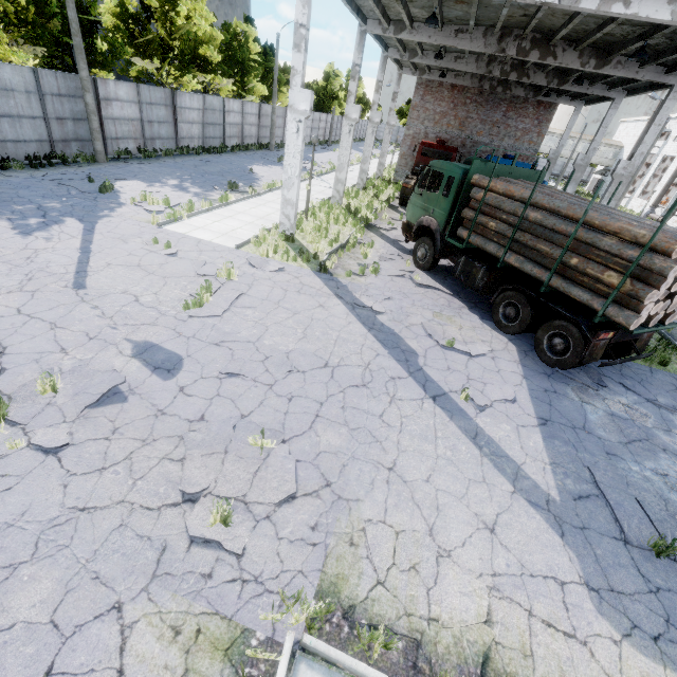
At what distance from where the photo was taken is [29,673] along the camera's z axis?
2980mm

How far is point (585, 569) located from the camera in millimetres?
4590

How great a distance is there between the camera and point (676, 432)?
24.5ft

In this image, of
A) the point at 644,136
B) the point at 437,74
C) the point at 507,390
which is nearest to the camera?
the point at 507,390

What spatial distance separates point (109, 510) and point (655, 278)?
32.5 ft

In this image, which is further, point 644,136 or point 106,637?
point 644,136

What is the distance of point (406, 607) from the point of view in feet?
12.7

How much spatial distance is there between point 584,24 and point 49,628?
1970 cm

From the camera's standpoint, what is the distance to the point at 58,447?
467 centimetres

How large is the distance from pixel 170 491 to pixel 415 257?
37.4 ft

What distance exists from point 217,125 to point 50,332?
1083 inches

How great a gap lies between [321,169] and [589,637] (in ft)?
96.2

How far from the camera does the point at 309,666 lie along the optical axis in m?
3.33

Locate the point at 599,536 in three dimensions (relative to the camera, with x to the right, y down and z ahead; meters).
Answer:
(3.88, 2.95, 5.03)

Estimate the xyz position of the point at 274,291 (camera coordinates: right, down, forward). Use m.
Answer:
(-1.81, -1.33, 9.59)

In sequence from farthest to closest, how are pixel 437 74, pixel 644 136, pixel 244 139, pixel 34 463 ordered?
pixel 244 139 > pixel 437 74 > pixel 644 136 > pixel 34 463

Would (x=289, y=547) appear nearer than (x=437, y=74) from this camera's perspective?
Yes

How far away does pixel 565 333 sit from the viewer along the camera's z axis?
8.34 meters

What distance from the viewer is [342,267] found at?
1196cm

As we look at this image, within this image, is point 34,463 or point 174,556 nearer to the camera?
point 174,556

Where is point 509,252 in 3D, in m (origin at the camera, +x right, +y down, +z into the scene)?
(4.70, -2.37, 9.31)

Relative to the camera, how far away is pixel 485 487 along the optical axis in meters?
5.41

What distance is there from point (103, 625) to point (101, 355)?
175 inches
